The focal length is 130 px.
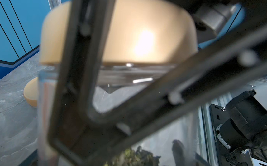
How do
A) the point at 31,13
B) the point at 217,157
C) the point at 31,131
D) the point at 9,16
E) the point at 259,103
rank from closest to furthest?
the point at 259,103, the point at 31,131, the point at 217,157, the point at 9,16, the point at 31,13

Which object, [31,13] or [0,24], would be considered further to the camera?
[31,13]

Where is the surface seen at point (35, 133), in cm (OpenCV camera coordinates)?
(-26.6, 12.9, 32.6)

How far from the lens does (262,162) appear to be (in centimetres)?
37.4

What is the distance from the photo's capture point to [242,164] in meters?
0.361

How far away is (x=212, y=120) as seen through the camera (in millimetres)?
428

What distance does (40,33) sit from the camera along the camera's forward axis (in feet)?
1.800

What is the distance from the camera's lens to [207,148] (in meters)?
0.376

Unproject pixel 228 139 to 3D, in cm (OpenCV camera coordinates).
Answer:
(23.1, 13.0, 36.9)

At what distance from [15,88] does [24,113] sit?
127 mm

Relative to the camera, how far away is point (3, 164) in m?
0.272

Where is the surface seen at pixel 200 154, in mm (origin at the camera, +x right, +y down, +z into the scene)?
(162, 166, 363)

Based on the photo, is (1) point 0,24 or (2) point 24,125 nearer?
(2) point 24,125

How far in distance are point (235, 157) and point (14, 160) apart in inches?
20.95

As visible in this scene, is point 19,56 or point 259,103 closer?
point 259,103

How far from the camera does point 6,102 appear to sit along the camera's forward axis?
367 mm

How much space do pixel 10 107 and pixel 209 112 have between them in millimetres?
626

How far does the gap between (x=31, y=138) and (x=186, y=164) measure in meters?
0.395

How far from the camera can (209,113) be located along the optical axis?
0.448 metres

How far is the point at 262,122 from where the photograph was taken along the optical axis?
290mm

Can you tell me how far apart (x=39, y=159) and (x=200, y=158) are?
0.086m

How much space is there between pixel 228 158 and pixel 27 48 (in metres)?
0.786

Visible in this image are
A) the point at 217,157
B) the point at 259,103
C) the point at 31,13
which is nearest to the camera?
the point at 259,103
